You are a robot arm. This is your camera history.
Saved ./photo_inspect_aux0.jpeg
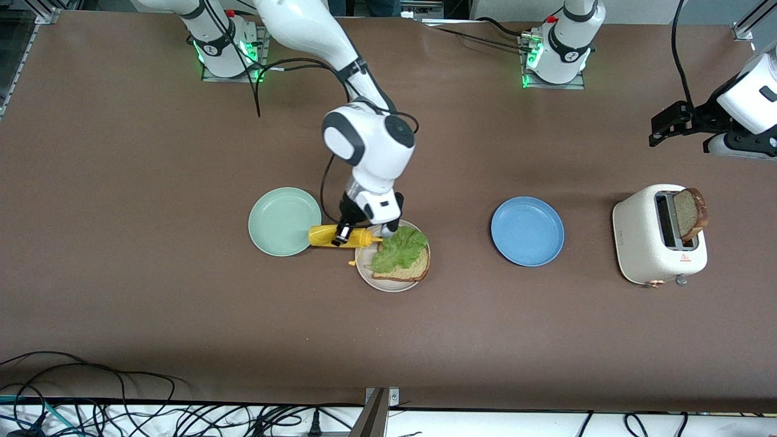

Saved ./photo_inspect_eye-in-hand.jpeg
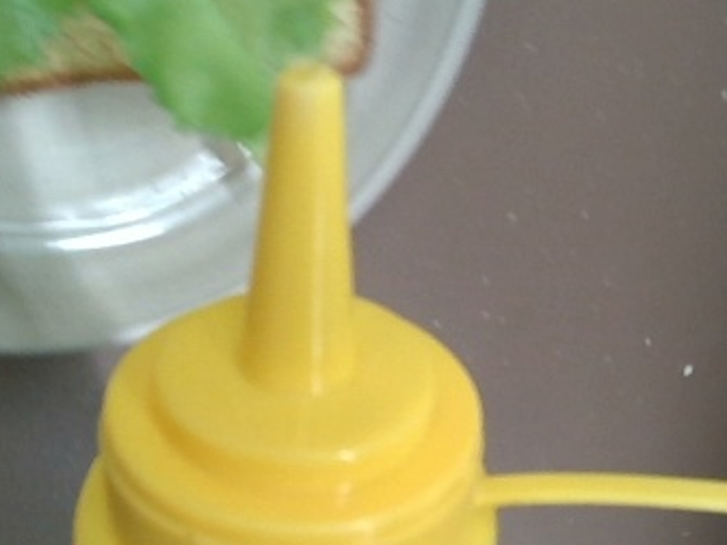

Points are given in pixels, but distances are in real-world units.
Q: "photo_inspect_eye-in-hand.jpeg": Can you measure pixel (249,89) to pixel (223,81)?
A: ~7mm
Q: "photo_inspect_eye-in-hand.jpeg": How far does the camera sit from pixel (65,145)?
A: 200mm from the camera.
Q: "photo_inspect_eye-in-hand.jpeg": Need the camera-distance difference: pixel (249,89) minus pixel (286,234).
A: Pixel (249,89) is 111mm farther back.
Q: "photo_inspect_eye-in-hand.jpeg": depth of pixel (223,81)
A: Roughly 187mm from the viewpoint.
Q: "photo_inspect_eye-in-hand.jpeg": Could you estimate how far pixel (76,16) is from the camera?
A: Close to 175mm.
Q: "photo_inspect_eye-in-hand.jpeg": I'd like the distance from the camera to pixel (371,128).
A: The camera is 222mm from pixel (371,128).
